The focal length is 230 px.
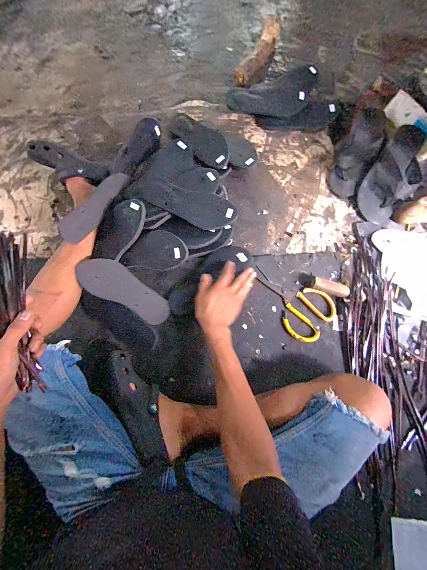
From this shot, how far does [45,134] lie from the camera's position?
72.3 centimetres

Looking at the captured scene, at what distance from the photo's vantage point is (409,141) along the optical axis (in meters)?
0.60

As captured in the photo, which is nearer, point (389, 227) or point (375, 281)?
point (375, 281)

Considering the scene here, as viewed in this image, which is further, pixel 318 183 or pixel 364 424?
pixel 318 183

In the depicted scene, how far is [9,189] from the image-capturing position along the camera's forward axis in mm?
686

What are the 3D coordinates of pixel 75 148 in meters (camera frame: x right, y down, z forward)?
(-0.429, -0.422, 0.710)

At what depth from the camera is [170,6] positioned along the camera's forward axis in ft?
2.79

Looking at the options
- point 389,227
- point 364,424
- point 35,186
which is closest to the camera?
point 364,424

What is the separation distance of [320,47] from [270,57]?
185 millimetres

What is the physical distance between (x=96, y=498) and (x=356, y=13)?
1542mm

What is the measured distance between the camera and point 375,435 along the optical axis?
0.39 meters

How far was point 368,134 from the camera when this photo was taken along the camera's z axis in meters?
0.64

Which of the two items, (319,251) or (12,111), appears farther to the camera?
(12,111)

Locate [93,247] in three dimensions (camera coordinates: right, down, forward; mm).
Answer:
(-319, -99, 607)

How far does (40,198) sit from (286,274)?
75.2 centimetres

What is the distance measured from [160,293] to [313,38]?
104.2 centimetres

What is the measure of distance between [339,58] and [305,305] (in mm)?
877

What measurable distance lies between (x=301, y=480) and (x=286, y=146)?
2.706 feet

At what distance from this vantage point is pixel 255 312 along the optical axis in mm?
576

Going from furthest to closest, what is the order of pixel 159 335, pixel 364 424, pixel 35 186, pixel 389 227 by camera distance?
pixel 35 186 → pixel 389 227 → pixel 159 335 → pixel 364 424

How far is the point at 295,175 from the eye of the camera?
0.68 m

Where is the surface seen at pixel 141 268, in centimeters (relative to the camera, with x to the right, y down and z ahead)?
(-18.5, -4.3, 59.0)

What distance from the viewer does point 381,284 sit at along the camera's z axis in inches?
22.04
